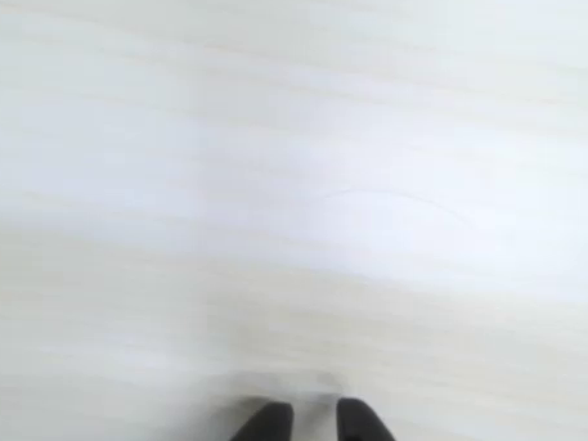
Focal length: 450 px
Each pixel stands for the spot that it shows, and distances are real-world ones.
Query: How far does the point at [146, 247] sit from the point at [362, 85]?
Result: about 7.7 centimetres
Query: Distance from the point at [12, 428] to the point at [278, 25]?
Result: about 13.4 centimetres
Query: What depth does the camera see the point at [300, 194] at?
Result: about 13.0 centimetres
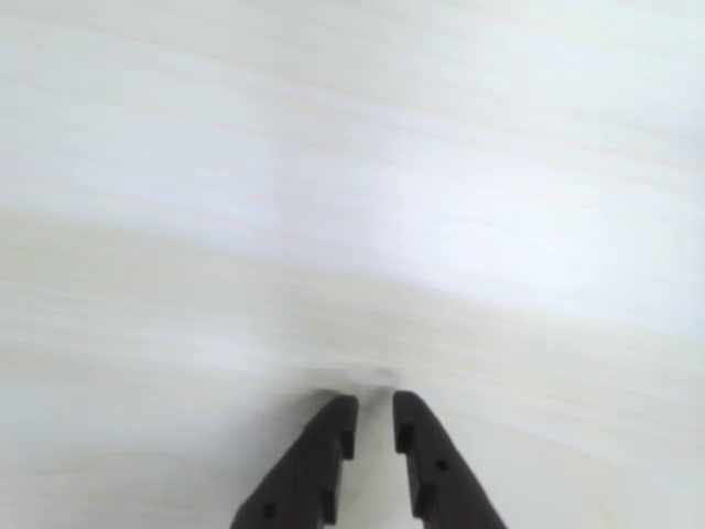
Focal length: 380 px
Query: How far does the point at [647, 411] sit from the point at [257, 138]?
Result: about 16.1 centimetres
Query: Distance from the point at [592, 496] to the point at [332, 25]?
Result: about 17.9 centimetres
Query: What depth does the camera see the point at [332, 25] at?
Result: about 12.2 centimetres
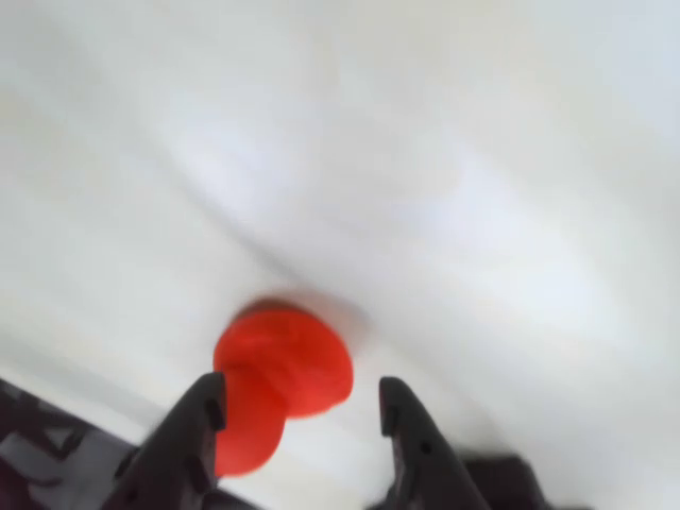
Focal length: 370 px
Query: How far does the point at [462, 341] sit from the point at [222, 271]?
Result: about 10.9 centimetres
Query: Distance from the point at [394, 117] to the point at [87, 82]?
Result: about 12.1 centimetres
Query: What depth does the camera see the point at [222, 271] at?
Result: about 16.0 centimetres
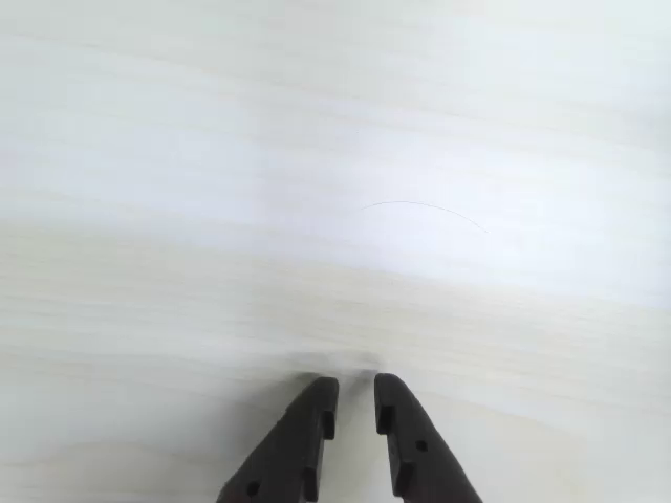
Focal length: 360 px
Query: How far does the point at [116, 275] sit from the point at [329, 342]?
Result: about 7.5 centimetres
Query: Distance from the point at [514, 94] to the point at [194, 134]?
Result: about 11.2 centimetres
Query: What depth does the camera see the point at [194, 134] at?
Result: about 12.4 centimetres
